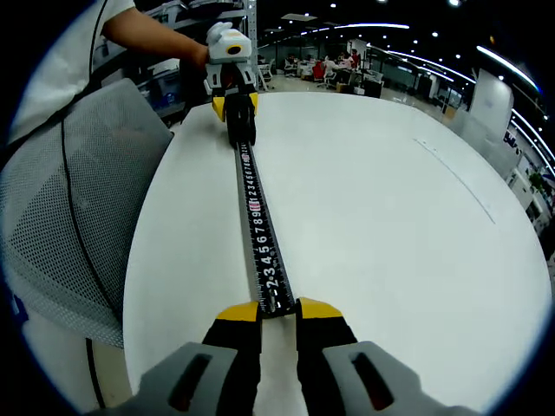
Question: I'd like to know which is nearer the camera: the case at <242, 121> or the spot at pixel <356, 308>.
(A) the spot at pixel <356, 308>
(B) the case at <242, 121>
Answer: A

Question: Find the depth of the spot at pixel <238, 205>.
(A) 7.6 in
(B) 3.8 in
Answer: A

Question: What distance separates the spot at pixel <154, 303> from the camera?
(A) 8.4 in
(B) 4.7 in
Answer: B

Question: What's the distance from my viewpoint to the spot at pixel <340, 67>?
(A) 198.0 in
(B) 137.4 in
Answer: B

